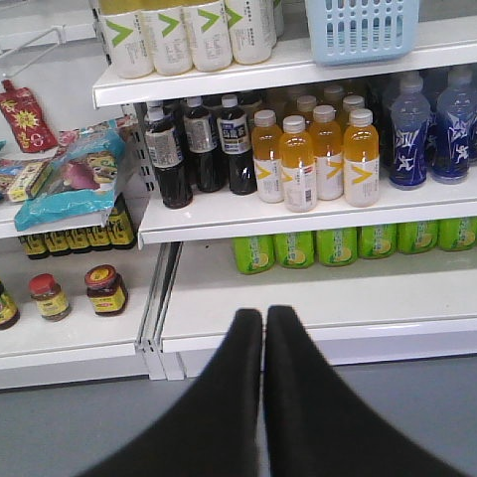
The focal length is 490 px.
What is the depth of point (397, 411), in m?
1.056
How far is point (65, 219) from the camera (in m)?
0.959
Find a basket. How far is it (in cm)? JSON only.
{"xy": [350, 30], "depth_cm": 72.1}
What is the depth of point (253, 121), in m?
0.979
